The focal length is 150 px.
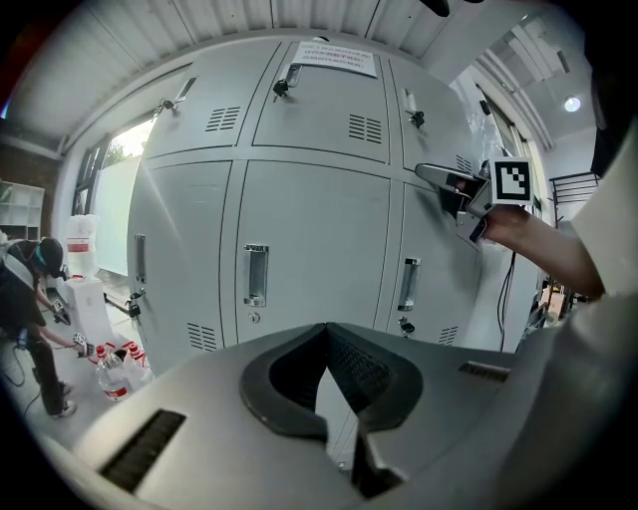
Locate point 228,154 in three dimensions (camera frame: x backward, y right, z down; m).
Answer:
(-0.219, -0.166, -0.179)

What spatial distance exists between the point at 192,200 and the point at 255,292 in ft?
0.68

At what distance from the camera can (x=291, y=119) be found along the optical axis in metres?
0.22

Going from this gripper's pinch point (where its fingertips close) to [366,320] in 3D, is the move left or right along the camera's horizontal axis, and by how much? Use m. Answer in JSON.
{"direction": "right", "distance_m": 0.080}

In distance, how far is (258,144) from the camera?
0.732 feet

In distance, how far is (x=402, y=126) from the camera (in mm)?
245

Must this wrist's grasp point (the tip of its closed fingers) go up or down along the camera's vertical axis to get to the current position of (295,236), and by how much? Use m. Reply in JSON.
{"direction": "up", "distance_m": 0.081}

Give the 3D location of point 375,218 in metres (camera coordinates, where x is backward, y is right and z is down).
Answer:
(-0.254, 0.097, -0.062)

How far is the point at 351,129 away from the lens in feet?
0.78

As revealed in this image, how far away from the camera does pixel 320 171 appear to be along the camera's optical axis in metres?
0.24

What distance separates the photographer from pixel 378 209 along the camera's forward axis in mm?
253

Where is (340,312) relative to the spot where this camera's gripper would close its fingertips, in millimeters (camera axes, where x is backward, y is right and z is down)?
(-152, 28, 54)

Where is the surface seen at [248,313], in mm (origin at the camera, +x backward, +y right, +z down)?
(-245, -129, 108)

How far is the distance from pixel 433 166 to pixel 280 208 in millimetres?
272

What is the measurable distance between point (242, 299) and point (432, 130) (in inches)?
21.84

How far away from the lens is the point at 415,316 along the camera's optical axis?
0.28 m

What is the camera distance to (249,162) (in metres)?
0.23

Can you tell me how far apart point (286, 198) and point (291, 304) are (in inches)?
7.09

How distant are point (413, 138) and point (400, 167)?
94 millimetres

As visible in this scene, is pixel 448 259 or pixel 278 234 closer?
pixel 278 234

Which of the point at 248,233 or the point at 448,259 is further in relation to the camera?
the point at 448,259

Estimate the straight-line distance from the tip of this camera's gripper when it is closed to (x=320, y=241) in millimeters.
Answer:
157

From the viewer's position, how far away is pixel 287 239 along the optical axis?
0.24 metres

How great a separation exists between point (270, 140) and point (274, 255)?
20.6 centimetres
